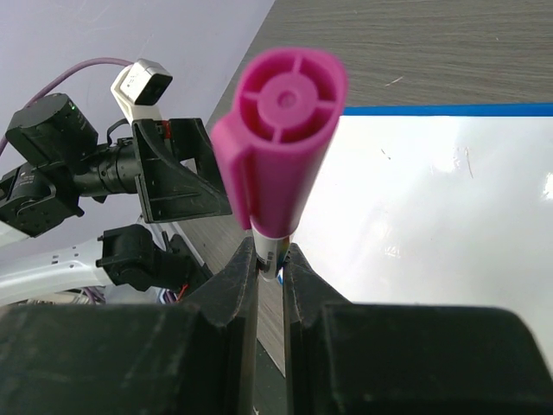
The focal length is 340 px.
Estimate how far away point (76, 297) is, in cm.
71.1
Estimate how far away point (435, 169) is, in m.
0.21
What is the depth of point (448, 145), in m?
0.20
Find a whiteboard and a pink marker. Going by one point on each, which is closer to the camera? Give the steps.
Whiteboard: at (429, 209), depth ≈ 22.5 cm
Pink marker: at (271, 142), depth ≈ 5.2 cm
Comparison: 5.2 < 22.5
Closer to the camera: pink marker
